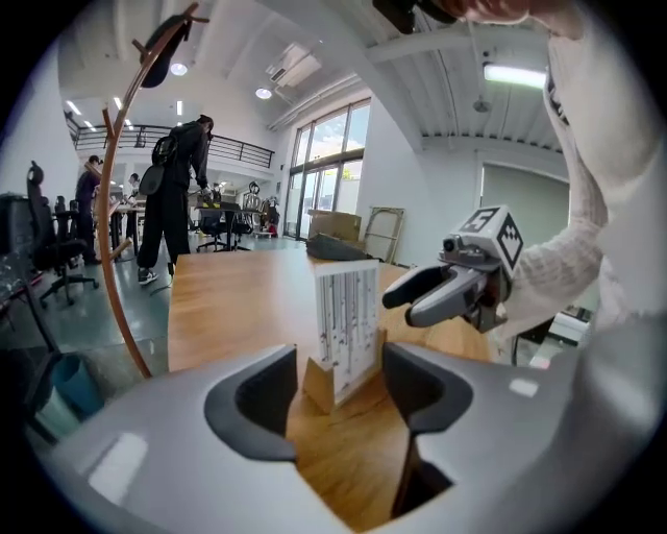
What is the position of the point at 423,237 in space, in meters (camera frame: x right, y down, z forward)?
(1.544, -0.533, 2.560)

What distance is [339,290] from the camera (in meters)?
0.126

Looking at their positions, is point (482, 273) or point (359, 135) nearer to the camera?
point (482, 273)

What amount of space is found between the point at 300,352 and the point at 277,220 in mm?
5432

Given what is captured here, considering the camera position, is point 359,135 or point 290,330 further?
point 359,135

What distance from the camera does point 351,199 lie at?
3.677 meters

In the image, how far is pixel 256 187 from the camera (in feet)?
7.296

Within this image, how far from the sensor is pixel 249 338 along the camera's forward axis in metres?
0.210

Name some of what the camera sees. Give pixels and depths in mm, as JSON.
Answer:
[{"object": "stand", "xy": [321, 385], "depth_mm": 127}]

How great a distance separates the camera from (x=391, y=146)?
8.610 ft

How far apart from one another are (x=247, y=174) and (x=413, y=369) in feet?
21.478

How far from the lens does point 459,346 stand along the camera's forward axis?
25.3 centimetres

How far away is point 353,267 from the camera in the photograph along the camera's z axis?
0.439ft

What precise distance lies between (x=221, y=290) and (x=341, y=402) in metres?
0.353

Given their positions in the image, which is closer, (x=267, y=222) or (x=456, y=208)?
(x=456, y=208)

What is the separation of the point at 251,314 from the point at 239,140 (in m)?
6.646

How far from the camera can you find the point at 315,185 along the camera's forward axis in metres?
4.399

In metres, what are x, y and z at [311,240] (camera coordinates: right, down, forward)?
(-0.149, -0.159, 0.913)
